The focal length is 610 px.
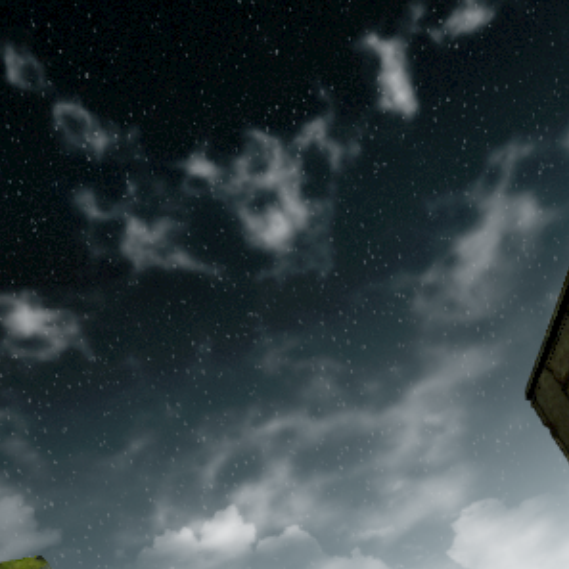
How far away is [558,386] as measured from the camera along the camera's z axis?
380cm

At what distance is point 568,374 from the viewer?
3655mm

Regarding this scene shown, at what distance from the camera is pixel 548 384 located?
12.8 ft

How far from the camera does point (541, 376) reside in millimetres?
3971
